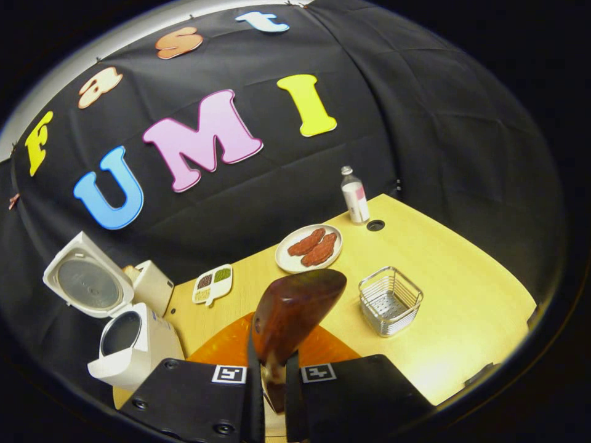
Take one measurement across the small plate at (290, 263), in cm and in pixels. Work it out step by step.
Real size ~ 20.9 cm
Opposite edges: (275, 254), (342, 241)
Apparent size = sqrt((342 - 275)**2 + (254 - 241)**2) = 68 px
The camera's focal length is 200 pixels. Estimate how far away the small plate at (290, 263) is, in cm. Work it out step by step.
Depth = focal length * real size / apparent size = 200 * 20.9 / 68 = 61.5 cm
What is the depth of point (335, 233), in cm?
58.3
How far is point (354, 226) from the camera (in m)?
0.587
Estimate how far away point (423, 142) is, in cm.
58.2
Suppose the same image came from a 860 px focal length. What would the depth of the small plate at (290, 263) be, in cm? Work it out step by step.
Depth = focal length * real size / apparent size = 860 * 20.9 / 68 = 264.3 cm
